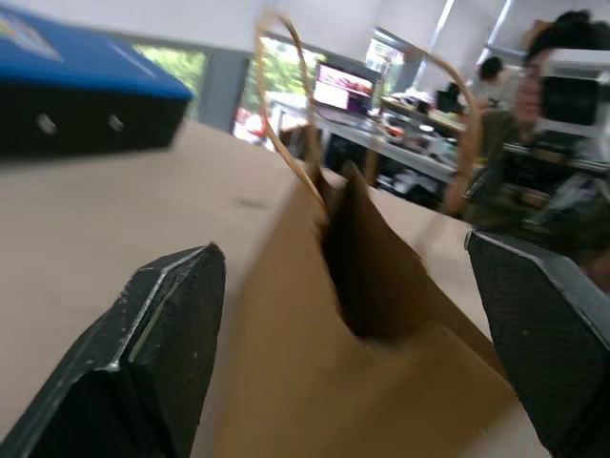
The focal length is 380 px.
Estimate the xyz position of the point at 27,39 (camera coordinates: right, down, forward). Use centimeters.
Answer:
(-30.1, -20.7, 40.2)

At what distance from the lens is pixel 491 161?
30.1cm

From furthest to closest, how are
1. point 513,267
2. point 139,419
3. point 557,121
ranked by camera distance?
point 557,121, point 513,267, point 139,419

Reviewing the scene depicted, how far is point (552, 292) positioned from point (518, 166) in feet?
0.846

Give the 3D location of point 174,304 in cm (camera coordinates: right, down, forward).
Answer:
(-2.3, 1.3, 6.7)

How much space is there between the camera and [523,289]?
76 mm

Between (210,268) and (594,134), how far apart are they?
29.6cm

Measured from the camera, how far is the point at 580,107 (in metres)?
0.266

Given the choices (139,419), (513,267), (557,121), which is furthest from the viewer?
(557,121)

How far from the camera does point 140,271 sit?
0.076 m

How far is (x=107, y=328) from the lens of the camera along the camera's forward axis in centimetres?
6.0

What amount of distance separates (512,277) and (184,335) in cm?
6.7

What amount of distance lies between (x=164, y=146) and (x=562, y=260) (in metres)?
0.594

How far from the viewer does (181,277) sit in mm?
73

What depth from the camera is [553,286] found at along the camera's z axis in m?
0.067

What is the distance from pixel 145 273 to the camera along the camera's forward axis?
7.4 cm

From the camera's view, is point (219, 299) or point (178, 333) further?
point (219, 299)

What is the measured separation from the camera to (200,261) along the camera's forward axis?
0.268 feet

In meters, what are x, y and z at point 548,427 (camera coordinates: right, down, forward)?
(0.044, 0.036, 0.068)

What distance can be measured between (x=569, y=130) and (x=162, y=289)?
309 millimetres

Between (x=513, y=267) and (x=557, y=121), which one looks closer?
(x=513, y=267)

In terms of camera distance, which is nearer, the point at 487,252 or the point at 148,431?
the point at 148,431
